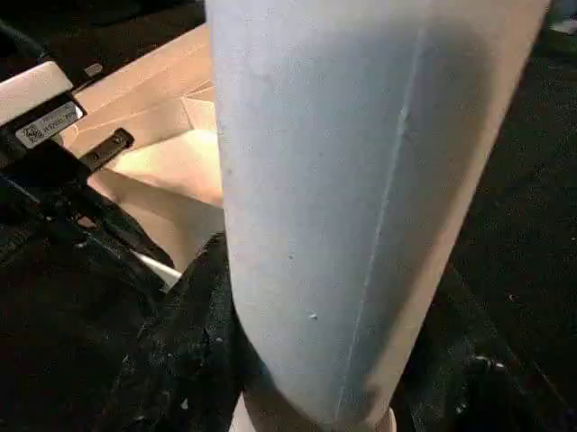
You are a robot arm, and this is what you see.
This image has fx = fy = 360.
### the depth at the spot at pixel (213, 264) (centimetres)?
7.6cm

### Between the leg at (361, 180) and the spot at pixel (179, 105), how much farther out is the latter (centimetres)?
31.0cm

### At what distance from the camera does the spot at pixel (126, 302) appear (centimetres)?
20.9cm

